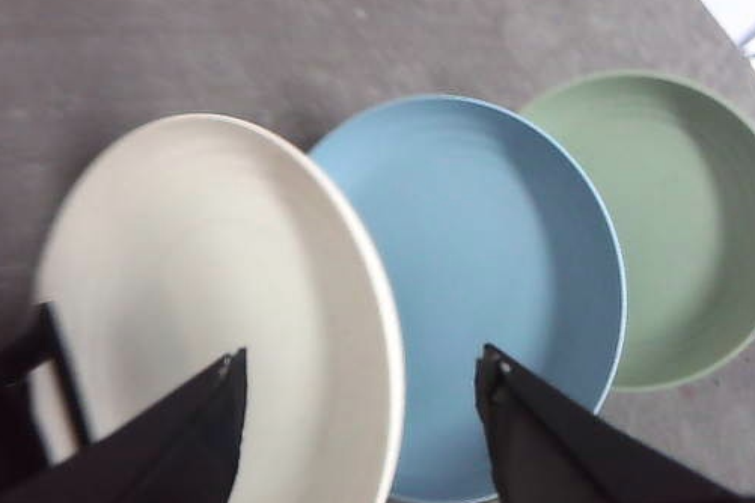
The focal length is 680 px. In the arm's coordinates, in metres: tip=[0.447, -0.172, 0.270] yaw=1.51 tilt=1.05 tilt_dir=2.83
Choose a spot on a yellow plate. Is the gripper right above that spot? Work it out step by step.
Yellow plate: at (204, 277)
Spot straight below the gripper: below the image
Gap right in the image ≈ -0.015 m
Gap up in the image ≈ 0.103 m
Image right, in the arm's axes = (cos(yaw), sin(yaw)) = (cos(1.51), sin(1.51)) = (0.061, 0.998)
Image up, in the arm's axes = (-sin(yaw), cos(yaw)) = (-0.998, 0.061)
Move = gap right · image right + gap up · image up = -0.015 · (0.061, 0.998) + 0.103 · (-0.998, 0.061) = (-0.104, -0.009) m
Goal = tip + move = (0.447, -0.172) + (-0.104, -0.009) = (0.343, -0.181) m
Distance to move = √((-0.104)² + (-0.009)²) = 0.104 m
Lined up (within 0.02 m)? 0.104 ≥ 0.02, so no
